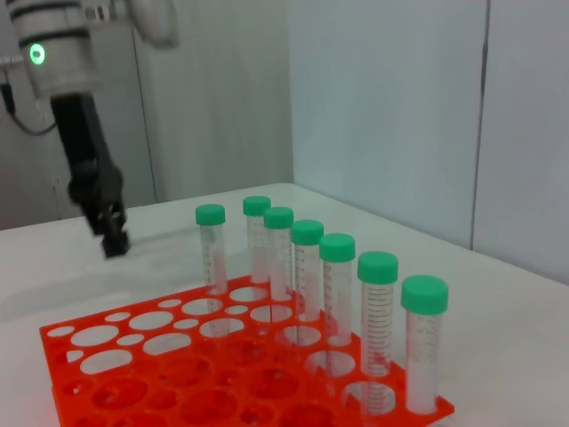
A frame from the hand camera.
Quick one: depth of the surface at (537, 192)?
(1) 515 mm
(2) 253 mm
-> 1
For the surface at (4, 286) and the surface at (171, 213), which is farther from the camera?
(1) the surface at (171, 213)
(2) the surface at (4, 286)
-> 1
How far would I have to move to get from the surface at (379, 39) to the surface at (537, 192) in a straight line?
(1) 284 mm
(2) 192 mm
(3) 421 mm
-> 1
Estimate how far from the lens the surface at (243, 254) is.
(1) 146 mm
(2) 294 mm
(3) 1188 mm
(4) 591 mm
-> 4
Which of these is closer to the viewer: the surface at (16, 134) or the surface at (3, 350)?
(1) the surface at (3, 350)
(2) the surface at (16, 134)
-> 1
How far off is the surface at (379, 39) from whoever took this picture?
(1) 677 mm
(2) 475 mm
-> 1
Checking: how far is the surface at (243, 254) from the surface at (16, 134)?
(1) 6337 mm
(2) 1598 mm
(3) 3182 mm
-> 2
The surface at (171, 213) and the surface at (4, 286): distance?
(1) 447 mm
(2) 259 mm
-> 2
